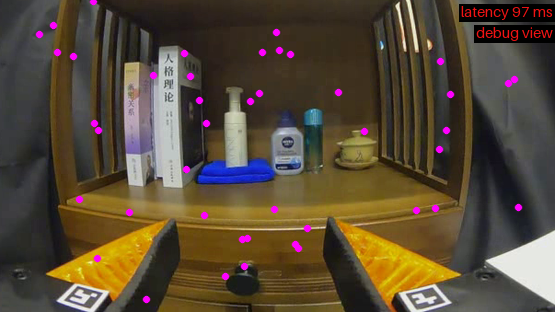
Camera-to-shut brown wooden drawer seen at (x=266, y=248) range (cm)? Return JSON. {"value_cm": 33.8}
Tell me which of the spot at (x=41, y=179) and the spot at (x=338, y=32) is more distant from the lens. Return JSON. {"value": "spot at (x=41, y=179)"}
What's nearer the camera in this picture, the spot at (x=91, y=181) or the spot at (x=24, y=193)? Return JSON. {"value": "spot at (x=91, y=181)"}
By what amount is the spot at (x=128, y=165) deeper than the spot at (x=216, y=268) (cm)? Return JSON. {"value_cm": 13.4}
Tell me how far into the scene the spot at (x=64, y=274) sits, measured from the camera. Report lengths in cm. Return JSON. {"value_cm": 8.2}
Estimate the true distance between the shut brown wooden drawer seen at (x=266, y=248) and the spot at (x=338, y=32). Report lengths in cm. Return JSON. {"value_cm": 55.5}
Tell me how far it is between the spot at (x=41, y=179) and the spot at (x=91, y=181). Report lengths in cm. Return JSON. {"value_cm": 53.3}
